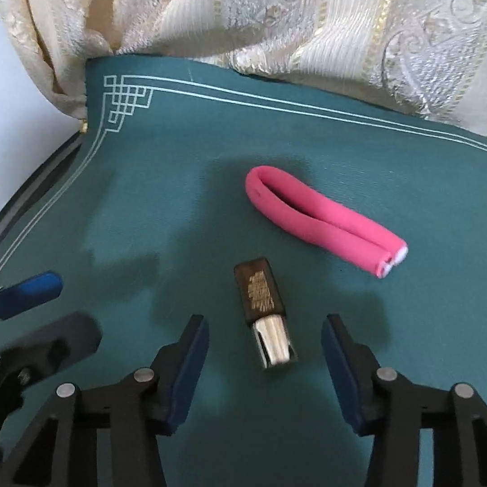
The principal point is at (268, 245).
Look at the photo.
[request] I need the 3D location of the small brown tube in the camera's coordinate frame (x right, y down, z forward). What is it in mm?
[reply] (-2, 23, 134)
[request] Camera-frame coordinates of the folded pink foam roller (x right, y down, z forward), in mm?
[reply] (36, -19, 163)
